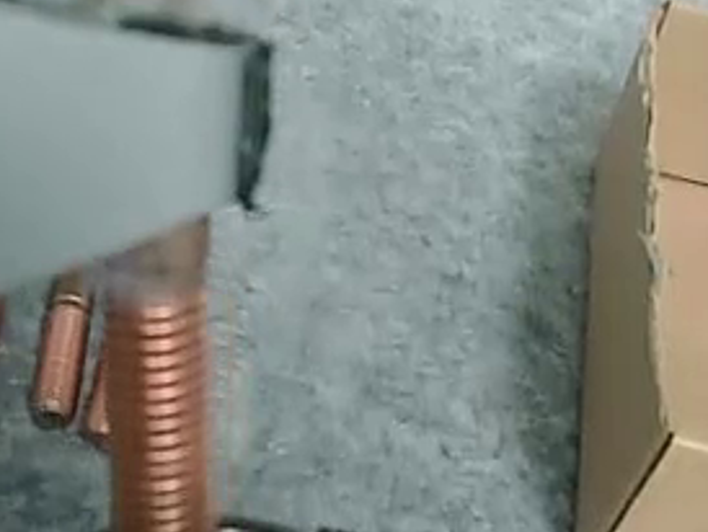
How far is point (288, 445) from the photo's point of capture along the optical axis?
24.5 cm

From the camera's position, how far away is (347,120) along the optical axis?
13.21 inches

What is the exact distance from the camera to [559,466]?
257mm

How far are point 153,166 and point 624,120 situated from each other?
24.6 cm

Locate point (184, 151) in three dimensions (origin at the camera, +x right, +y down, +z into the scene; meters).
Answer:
(-0.011, -0.008, 0.078)

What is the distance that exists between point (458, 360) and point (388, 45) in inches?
5.18

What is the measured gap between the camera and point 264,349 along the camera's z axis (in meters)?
0.264

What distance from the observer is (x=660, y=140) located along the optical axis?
0.332 m

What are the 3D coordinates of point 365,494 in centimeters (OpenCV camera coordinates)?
(0.2, 4.7, 23.9)

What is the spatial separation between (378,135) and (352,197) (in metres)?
0.030

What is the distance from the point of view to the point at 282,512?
232mm

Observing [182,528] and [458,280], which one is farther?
[458,280]

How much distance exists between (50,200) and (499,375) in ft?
0.707

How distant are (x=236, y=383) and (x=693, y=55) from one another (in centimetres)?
15.3

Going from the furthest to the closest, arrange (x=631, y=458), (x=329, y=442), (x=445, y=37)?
(x=445, y=37)
(x=329, y=442)
(x=631, y=458)

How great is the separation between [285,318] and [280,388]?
22 mm

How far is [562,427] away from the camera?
26.6 cm

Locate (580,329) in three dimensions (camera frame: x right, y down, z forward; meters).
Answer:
(0.056, 0.016, 0.291)

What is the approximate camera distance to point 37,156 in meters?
0.064

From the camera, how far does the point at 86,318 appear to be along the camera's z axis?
0.253 meters

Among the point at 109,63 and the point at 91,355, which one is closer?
the point at 109,63

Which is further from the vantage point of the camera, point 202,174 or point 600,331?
point 600,331

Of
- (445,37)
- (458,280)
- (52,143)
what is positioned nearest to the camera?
(52,143)
